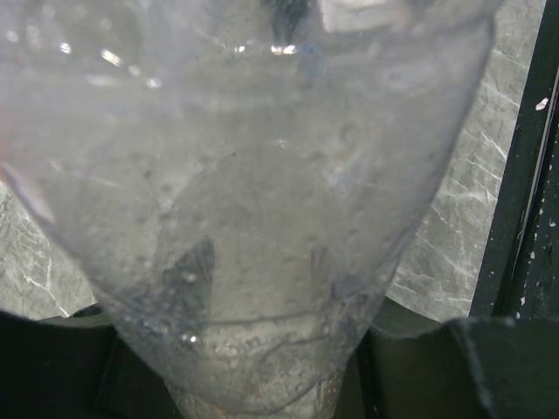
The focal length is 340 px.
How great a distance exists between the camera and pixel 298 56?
30.1cm

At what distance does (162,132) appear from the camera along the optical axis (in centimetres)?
29.7

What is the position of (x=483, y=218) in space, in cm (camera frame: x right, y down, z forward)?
(17.6, 0.6, 29.1)

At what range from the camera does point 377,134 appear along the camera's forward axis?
29.7 cm

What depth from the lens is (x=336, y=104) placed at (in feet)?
0.987

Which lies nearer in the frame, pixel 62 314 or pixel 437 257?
pixel 437 257

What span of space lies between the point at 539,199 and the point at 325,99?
0.204 m

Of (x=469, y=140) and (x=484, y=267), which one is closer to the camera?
(x=484, y=267)

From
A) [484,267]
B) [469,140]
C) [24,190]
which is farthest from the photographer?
[24,190]

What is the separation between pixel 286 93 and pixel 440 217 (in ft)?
0.563

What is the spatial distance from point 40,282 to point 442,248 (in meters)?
0.366

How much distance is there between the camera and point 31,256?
0.325 meters

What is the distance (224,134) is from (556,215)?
28.9 centimetres

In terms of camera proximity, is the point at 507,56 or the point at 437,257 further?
the point at 507,56

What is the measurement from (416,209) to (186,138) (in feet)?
0.680

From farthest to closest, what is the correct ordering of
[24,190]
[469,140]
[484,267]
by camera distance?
[24,190], [469,140], [484,267]

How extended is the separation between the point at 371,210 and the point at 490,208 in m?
0.106

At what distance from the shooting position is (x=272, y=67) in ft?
0.985

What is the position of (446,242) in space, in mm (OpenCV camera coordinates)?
(144, 26, 290)

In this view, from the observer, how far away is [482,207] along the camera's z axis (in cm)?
29.3

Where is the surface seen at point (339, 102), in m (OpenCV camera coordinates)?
(0.054, -0.096, 0.301)

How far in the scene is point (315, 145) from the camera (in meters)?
0.293

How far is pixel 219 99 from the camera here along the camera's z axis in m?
0.298
